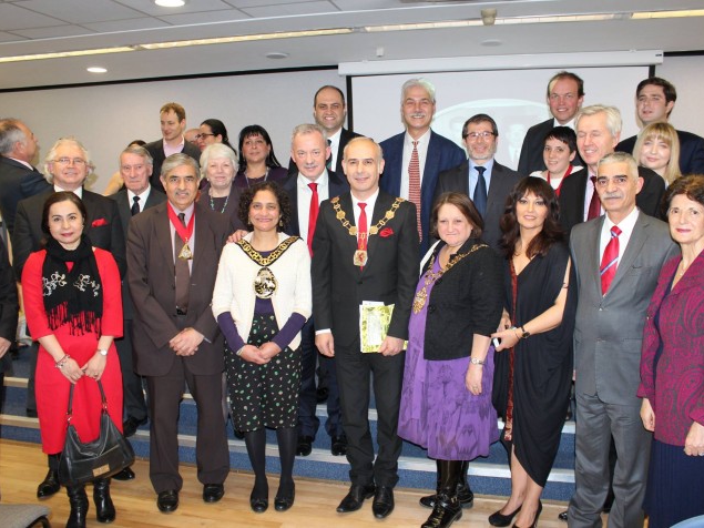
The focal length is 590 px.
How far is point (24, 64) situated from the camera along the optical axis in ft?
22.5

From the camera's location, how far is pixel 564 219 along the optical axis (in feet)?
10.1

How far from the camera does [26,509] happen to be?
2.05m

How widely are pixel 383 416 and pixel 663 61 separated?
5.71 metres

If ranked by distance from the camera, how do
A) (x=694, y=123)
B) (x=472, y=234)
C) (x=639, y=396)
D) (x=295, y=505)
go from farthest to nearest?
(x=694, y=123), (x=295, y=505), (x=472, y=234), (x=639, y=396)

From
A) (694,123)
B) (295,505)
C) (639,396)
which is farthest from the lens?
(694,123)

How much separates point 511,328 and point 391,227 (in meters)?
0.74

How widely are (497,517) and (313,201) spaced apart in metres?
1.91

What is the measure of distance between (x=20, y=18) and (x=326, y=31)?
256 cm

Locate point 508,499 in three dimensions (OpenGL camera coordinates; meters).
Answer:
(0.84, -1.27, -3.17)

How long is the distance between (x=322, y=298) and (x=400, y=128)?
463 centimetres

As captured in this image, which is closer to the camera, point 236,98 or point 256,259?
point 256,259

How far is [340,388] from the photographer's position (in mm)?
3019

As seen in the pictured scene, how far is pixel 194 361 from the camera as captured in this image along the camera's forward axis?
3115 mm

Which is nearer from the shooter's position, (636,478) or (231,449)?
(636,478)

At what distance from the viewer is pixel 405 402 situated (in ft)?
9.46

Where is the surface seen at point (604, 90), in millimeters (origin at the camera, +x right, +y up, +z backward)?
(2844, 1952, -6595)

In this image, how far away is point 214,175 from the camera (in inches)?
136

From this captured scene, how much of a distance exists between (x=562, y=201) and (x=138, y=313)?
2327 mm

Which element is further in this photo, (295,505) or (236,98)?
(236,98)

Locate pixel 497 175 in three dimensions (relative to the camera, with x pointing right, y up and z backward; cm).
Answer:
(82, 50, -332)

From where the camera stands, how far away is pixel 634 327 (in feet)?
7.88

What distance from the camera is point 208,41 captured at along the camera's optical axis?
5.83 meters
